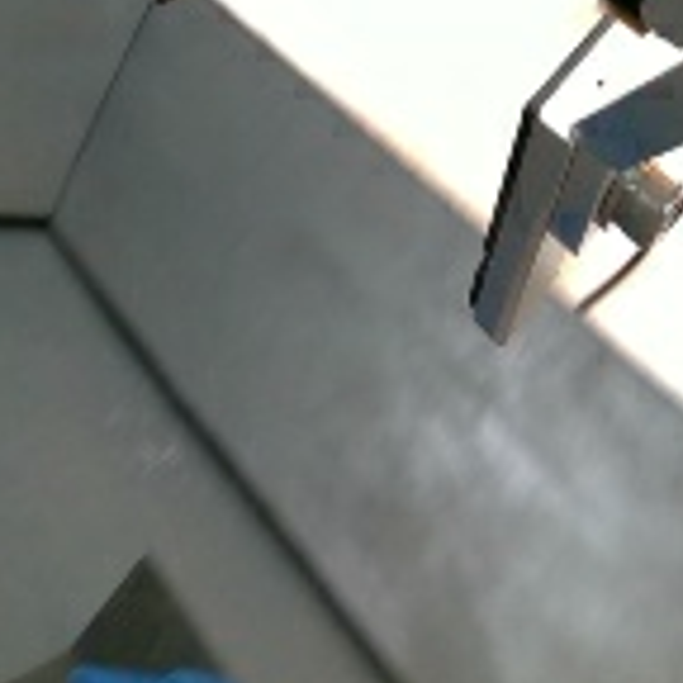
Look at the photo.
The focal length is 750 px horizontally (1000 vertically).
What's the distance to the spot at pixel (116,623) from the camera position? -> I'd say 11.3 in.
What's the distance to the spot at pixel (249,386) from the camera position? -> I'd say 17.6 in.
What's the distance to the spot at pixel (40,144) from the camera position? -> I'd say 19.7 in.
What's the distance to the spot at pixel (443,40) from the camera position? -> I'd say 23.5 in.
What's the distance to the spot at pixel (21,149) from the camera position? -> I'd say 19.2 in.
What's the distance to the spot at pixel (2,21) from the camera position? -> I'd say 18.7 in.
